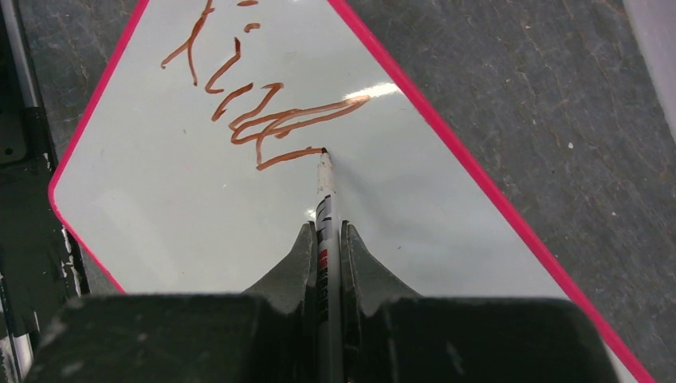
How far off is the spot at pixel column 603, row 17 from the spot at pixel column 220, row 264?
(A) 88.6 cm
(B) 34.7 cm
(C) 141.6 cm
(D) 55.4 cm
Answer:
D
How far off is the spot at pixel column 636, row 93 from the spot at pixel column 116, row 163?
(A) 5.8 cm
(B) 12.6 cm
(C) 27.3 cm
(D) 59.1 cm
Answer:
D
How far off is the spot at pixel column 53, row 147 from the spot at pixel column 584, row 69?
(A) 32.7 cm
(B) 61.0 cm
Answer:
B
